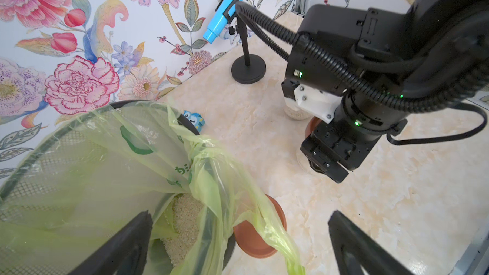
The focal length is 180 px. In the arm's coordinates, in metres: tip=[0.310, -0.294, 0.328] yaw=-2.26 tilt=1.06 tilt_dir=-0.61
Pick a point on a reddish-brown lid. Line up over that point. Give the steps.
Reddish-brown lid: pixel (253, 245)
Spot straight below the gripper: (254, 234)
Error right in the image ≈ -0.010 m
Error up in the image ≈ -0.007 m
Image right, in the arm's axes = (cos(yaw), sin(yaw)) = (cos(-2.26), sin(-2.26)) = (-0.636, -0.772)
Image up, in the arm's axes = (-sin(yaw), cos(yaw)) = (0.772, -0.636)
Move = error right × image right + error up × image up = -0.010 × (-0.636, -0.772) + (-0.007) × (0.772, -0.636) = (0.001, 0.012) m
Goal = tip + move = (0.310, -0.294) + (0.001, 0.012) = (0.311, -0.282) m
Distance to move = √(0.001² + 0.012²) = 0.012 m
Lined up before moving (within 0.02 m)? 0.012 < 0.02, so yes
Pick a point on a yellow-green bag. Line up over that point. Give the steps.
Yellow-green bag: pixel (110, 168)
Spot straight below the gripper: (254, 234)
Error right in the image ≈ -0.205 m
Error up in the image ≈ 0.079 m
Image right, in the arm's axes = (cos(yaw), sin(yaw)) = (cos(-2.26), sin(-2.26)) = (-0.636, -0.772)
Image up, in the arm's axes = (-sin(yaw), cos(yaw)) = (0.772, -0.636)
Move = error right × image right + error up × image up = -0.205 × (-0.636, -0.772) + 0.079 × (0.772, -0.636) = (0.191, 0.108) m
Goal = tip + move = (0.310, -0.294) + (0.191, 0.108) = (0.501, -0.186) m
Distance to move = √(0.191² + 0.108²) = 0.219 m
Lined up before moving (within 0.02 m)? 0.219 ≥ 0.02, so no
